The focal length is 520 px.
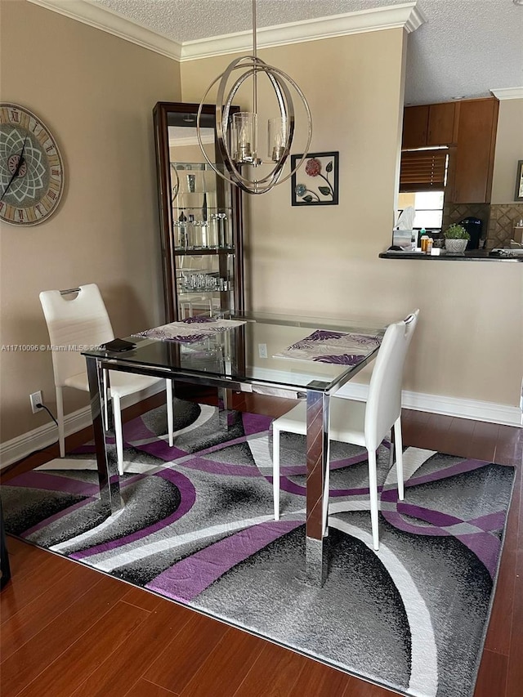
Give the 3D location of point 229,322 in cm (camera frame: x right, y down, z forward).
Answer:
(-18, -14, 288)

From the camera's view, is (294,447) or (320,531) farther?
(294,447)

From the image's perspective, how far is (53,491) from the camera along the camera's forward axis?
2.61 metres

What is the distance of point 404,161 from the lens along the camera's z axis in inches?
222

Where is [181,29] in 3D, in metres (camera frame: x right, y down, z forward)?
(-0.55, -2.18, 3.58)

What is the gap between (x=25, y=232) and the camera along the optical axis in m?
2.91

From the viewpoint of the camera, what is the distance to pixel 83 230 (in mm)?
3309

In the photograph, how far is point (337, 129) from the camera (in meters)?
3.57

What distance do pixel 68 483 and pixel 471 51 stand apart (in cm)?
407

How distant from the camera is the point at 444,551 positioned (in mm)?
2135

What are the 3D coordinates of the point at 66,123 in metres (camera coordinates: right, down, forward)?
(-1.16, -1.34, 3.12)

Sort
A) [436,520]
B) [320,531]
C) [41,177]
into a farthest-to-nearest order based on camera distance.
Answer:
[41,177]
[436,520]
[320,531]

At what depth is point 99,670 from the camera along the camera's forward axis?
1598 mm

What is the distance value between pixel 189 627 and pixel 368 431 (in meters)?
0.94

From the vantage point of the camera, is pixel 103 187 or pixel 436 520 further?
pixel 103 187

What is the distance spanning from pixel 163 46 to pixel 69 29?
87 cm

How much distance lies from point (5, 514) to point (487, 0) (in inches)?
149

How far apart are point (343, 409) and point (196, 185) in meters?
2.23

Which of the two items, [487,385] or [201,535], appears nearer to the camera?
[201,535]

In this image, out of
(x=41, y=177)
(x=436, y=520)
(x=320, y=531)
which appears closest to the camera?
(x=320, y=531)

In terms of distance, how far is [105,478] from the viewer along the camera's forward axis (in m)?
2.40

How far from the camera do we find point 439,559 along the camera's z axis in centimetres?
209

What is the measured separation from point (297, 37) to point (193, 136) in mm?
964
